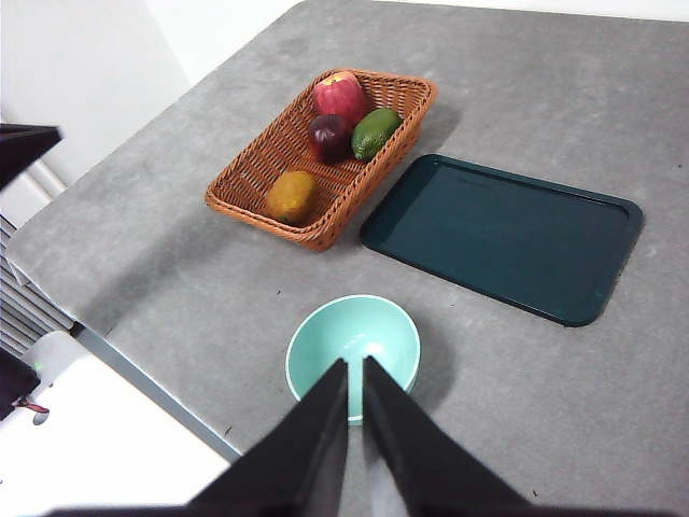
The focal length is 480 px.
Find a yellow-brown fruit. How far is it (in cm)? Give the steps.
Position in the image: (292, 196)
Edge pixels: (271, 187), (312, 204)
Size in pixels = √((312 - 271)² + (204 - 187)²) = 44 px
True size ≈ 5.5 cm
Distance from the camera = focal length · true size / size in pixels = 480 · 5.5 / 44 = 60.0 cm
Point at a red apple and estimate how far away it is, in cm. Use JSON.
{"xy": [339, 97], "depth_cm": 64.0}
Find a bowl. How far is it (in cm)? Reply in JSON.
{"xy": [352, 345], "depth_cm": 46.9}
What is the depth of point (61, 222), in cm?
73.5
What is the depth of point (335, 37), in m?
0.889
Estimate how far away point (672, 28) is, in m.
0.670
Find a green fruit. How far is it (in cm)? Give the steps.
Position in the image: (376, 131)
Edge pixels: (353, 154), (391, 110)
Size in pixels = √((391 - 353)² + (154 - 110)²) = 58 px
True size ≈ 7.2 cm
Distance from the camera = focal length · true size / size in pixels = 480 · 7.2 / 58 = 59.6 cm
